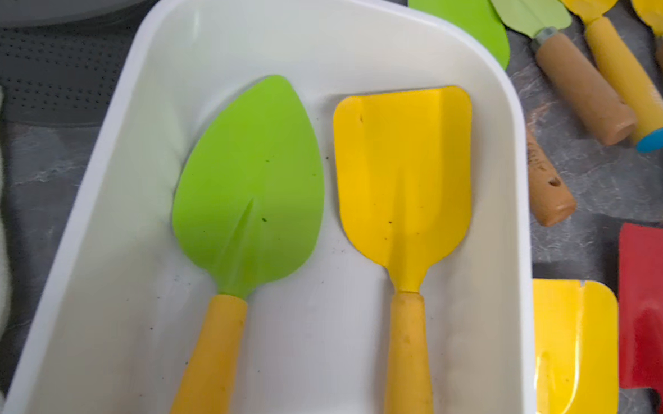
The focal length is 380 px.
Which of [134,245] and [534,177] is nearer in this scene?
[134,245]

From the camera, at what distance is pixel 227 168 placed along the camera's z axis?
191mm

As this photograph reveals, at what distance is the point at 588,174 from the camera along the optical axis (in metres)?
0.245

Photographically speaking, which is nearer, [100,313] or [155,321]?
[100,313]

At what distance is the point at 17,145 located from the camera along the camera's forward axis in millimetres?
197

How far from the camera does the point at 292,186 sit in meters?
0.197

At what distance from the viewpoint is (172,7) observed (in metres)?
0.156

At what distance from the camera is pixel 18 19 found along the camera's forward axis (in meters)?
0.144

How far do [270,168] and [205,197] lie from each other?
3.4cm

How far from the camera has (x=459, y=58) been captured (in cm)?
18.1

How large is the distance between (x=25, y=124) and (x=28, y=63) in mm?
32

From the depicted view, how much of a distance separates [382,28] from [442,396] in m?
0.167

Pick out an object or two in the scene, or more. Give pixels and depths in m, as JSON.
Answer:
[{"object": "white box", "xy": [281, 8], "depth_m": 0.174}, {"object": "yellow shovel", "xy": [401, 181], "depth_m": 0.202}, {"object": "green shovel", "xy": [251, 187], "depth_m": 0.192}]

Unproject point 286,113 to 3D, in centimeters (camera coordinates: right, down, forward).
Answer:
(-2.2, -4.5, 20.3)

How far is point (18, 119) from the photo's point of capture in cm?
20.0

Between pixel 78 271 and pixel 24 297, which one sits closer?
pixel 78 271

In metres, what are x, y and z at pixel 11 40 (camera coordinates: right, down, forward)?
(-0.162, -0.079, 0.212)

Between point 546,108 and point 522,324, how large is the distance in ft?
0.592
